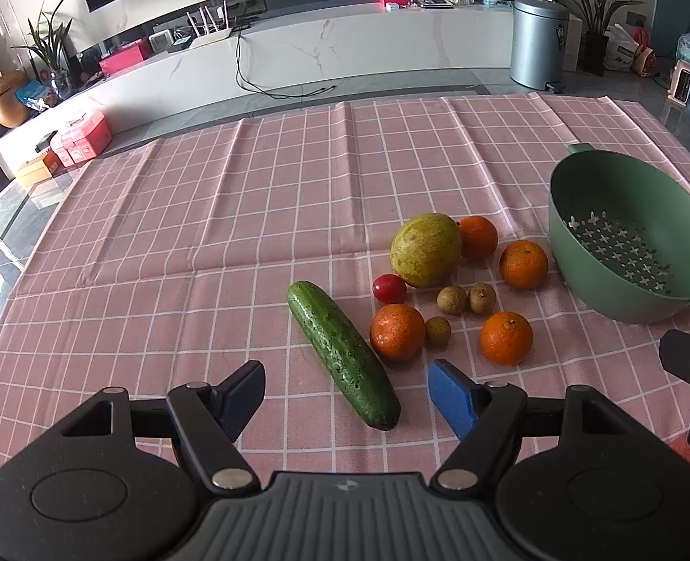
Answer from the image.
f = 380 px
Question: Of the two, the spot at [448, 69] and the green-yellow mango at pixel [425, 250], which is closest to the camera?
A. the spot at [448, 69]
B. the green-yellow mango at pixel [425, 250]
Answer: B.

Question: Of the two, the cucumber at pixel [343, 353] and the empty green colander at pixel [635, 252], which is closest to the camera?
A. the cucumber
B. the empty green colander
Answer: A.

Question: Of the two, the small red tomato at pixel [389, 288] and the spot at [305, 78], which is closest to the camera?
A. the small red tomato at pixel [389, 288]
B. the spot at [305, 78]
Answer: A.

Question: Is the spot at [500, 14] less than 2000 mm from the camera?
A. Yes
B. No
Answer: A.

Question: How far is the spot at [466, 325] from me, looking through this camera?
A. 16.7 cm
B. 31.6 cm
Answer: B.

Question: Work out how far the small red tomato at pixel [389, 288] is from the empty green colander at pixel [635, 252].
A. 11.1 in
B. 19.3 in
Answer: A.

